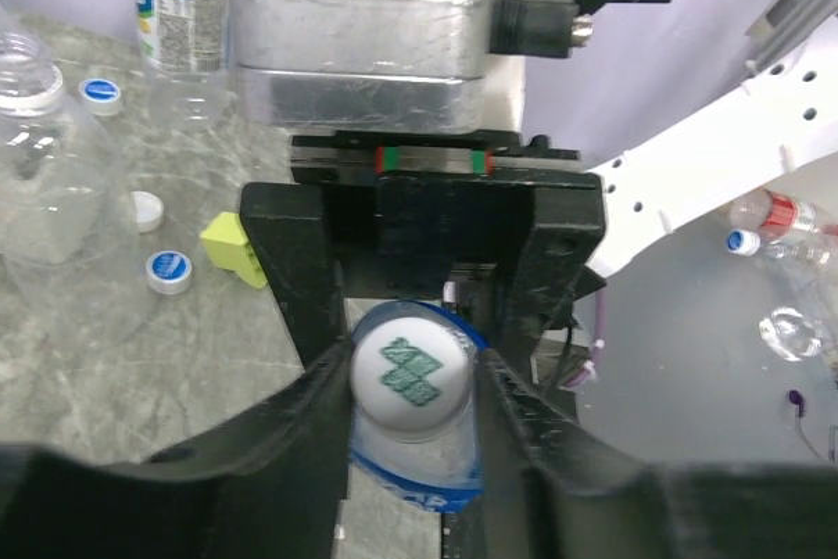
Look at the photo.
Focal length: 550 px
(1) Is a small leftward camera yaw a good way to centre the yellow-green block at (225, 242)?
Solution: yes
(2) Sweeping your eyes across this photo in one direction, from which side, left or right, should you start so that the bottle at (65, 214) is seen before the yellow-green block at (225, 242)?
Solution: left
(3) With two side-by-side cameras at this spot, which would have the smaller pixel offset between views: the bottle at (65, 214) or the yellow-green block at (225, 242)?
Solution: the yellow-green block
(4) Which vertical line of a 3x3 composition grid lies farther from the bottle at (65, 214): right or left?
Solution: right
